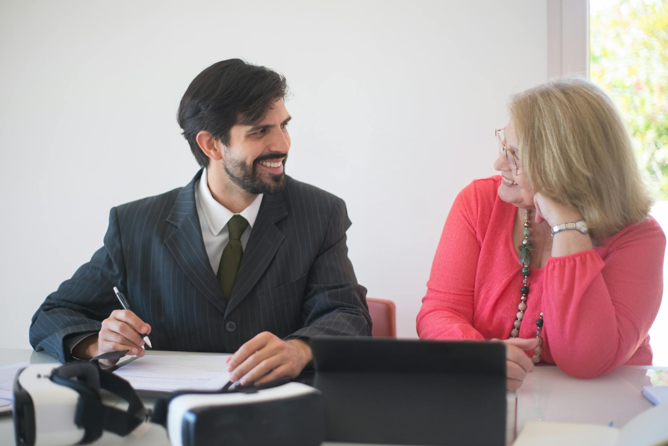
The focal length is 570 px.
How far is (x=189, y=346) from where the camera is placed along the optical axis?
1521 millimetres

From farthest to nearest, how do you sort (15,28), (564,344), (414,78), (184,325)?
(15,28), (414,78), (184,325), (564,344)

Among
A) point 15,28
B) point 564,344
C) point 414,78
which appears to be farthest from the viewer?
point 15,28

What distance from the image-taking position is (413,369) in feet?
2.91

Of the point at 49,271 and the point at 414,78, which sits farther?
the point at 49,271

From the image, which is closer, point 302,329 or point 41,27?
point 302,329

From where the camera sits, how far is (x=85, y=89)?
278 centimetres

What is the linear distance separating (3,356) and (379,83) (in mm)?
1706

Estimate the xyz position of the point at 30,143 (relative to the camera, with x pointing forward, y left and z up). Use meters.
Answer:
(2.84, 1.51, 0.40)

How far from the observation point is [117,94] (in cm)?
274

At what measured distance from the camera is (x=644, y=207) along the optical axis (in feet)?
4.71

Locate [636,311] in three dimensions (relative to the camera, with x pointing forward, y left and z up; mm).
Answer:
(1329, -704, -206)

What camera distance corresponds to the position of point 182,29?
266 cm

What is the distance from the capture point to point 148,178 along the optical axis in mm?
2723

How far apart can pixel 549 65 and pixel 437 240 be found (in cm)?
83

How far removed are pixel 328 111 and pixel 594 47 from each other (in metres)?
1.11

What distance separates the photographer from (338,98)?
98.0 inches

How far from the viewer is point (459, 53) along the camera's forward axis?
2332 mm

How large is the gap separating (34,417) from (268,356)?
427mm

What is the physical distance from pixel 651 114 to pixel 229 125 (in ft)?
5.56

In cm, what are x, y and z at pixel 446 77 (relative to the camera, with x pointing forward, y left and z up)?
(236, -47, 60)

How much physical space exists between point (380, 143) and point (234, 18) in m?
0.89

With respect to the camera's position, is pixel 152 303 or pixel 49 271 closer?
pixel 152 303
